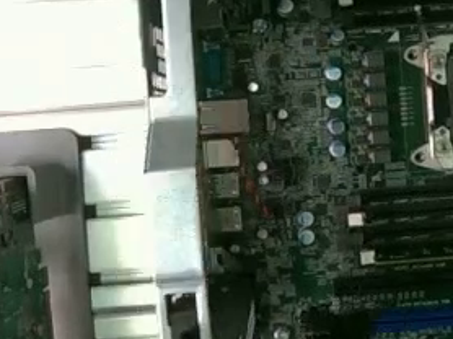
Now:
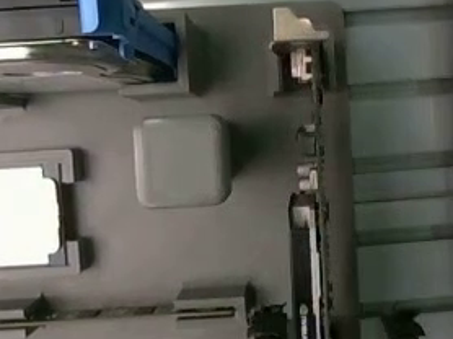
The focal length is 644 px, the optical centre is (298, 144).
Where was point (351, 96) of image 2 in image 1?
[88, 216]
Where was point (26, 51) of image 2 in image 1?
out of view
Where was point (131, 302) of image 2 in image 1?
out of view
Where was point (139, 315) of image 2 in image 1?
out of view
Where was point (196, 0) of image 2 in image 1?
out of view
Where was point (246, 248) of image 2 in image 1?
out of view
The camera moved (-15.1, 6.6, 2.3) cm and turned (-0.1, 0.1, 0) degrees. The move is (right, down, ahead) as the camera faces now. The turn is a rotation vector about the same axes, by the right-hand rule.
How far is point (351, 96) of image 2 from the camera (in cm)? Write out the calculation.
Same point in image 1: (88, 216)
Lens distortion: small
Without the rotation = (88, 216) rotated by (0.1, -0.1, 0) degrees = (87, 215)
Parallax in x = 87 - 351 = -264 px
Pixels from centre = 87 - 298 = -211 px
Depth = (focal length * move right - pixels from centre * move ahead) / parallax = (644 * (-15.1) - (-211) * 2.3) / (-264) = (-9724.4 - (-485.3)) / (-264) = -9239.1 / (-264) = 35.0 cm
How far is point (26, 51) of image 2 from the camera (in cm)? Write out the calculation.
Same point in image 1: out of view, so can't triangulate
Depth ≈ 19.4 cm
